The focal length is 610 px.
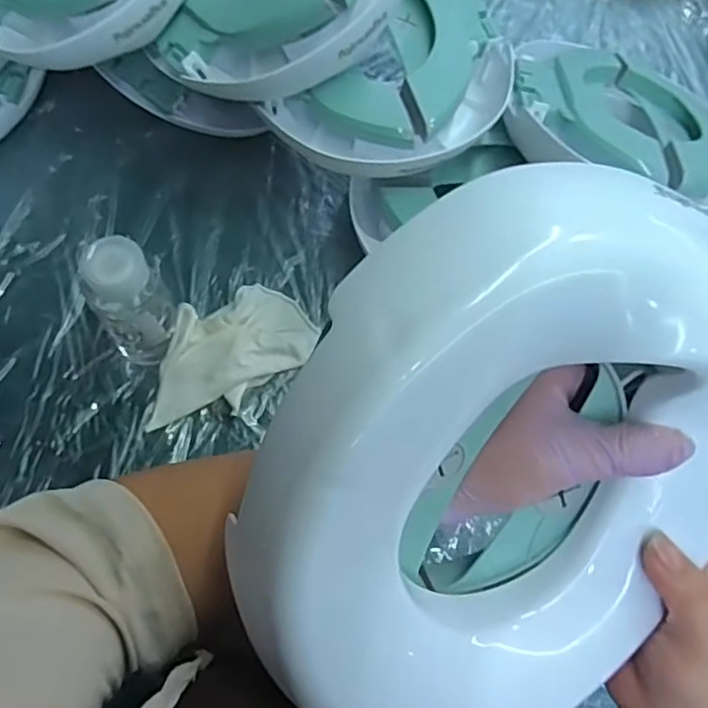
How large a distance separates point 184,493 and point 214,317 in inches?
10.20

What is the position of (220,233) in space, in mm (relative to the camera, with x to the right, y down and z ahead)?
(-136, -123, 611)

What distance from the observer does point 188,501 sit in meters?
0.326

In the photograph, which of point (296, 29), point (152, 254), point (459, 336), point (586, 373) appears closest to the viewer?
point (459, 336)

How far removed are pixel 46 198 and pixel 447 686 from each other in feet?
1.869

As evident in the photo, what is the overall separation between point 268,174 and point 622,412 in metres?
0.464

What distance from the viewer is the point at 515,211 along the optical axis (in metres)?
0.222

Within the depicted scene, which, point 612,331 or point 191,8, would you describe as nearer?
point 612,331

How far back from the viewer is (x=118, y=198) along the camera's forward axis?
24.25 inches

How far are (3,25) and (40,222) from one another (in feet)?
0.592

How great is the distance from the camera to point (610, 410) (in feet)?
0.957

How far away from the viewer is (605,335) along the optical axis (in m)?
0.224

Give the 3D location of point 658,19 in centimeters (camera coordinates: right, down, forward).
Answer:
(38.5, -42.4, 77.3)

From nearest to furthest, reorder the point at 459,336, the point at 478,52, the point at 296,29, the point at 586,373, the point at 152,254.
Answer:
the point at 459,336 → the point at 586,373 → the point at 296,29 → the point at 478,52 → the point at 152,254

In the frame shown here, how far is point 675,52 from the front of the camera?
2.456ft

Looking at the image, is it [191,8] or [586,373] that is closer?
[586,373]

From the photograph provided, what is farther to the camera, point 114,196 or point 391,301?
point 114,196

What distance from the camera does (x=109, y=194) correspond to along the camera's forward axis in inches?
24.24

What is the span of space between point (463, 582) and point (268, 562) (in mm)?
131

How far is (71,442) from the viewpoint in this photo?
52.3 cm

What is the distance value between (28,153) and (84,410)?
28.8 cm

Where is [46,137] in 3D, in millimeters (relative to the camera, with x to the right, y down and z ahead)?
(-326, -230, 626)

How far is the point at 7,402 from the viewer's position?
1.746ft
